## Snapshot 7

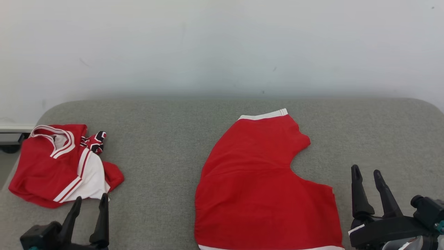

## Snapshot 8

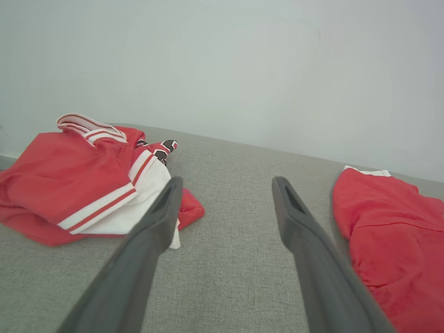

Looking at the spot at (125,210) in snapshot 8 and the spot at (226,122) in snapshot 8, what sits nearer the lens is the spot at (125,210) in snapshot 8.
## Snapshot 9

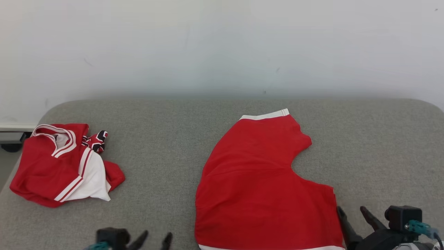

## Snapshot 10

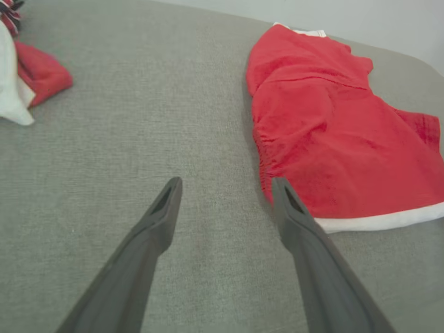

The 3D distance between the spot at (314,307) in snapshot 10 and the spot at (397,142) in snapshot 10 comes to 28.6 centimeters.
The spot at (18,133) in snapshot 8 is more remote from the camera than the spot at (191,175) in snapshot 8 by 35.8 centimeters.
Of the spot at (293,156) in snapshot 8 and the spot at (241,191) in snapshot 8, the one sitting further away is the spot at (293,156) in snapshot 8.
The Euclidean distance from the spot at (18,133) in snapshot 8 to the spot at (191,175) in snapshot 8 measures 70.9 centimeters.
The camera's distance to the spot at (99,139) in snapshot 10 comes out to 18.1 centimeters.
